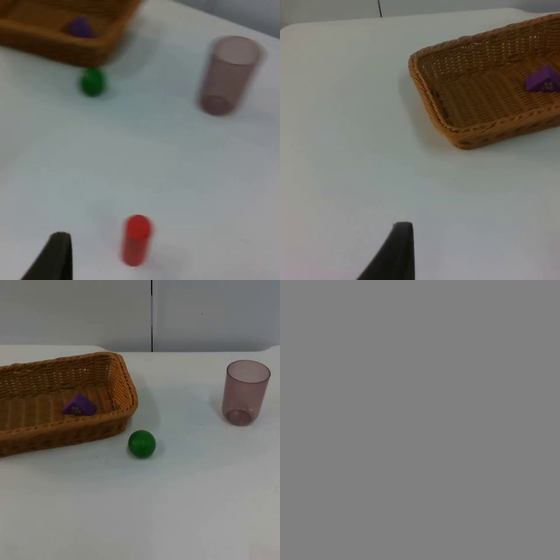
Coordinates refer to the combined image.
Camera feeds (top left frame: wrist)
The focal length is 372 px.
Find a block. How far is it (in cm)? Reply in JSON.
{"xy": [78, 26], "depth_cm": 65.7}
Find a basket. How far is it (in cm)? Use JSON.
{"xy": [46, 43], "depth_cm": 59.9}
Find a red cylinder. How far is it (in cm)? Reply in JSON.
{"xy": [137, 239], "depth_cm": 36.2}
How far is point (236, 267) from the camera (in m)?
0.41
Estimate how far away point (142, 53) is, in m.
0.67
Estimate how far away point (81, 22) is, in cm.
66.2
